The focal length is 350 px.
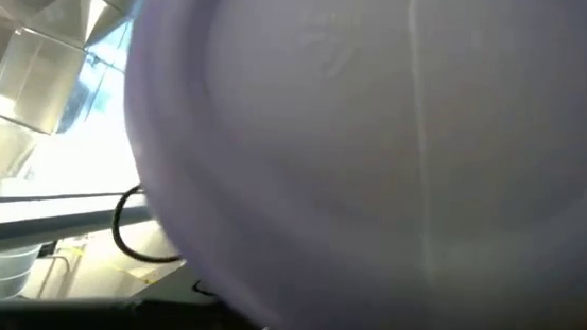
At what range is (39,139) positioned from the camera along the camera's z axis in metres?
1.589

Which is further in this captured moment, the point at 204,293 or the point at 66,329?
the point at 204,293

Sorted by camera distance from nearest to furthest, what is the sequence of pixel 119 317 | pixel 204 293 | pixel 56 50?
pixel 119 317 < pixel 204 293 < pixel 56 50

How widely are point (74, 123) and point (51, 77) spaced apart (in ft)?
0.728

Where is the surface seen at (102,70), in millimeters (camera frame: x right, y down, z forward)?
(-966, -480, 1796)

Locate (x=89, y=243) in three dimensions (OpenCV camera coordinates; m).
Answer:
(-1.775, 0.686, 3.087)

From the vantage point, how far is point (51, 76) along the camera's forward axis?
163.7 cm

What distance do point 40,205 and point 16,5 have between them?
0.883 metres

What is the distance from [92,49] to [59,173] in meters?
0.623

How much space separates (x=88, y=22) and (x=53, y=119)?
508mm

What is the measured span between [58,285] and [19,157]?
1.663 m

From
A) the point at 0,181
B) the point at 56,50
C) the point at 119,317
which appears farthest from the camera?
the point at 56,50

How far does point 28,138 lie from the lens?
155.6 cm

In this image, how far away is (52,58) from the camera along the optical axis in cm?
167.2

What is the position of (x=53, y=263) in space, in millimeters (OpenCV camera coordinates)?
(-1812, 748, 2682)

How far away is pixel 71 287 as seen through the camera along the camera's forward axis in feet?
9.460

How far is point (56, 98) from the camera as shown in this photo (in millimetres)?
1598

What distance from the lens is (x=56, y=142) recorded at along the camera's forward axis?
1662 mm

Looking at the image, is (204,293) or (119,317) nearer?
(119,317)

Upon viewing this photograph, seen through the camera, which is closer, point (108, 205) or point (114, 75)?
point (108, 205)

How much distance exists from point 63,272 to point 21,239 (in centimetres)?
182.3

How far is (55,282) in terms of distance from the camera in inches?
106.46

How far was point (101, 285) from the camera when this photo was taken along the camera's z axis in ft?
10.753
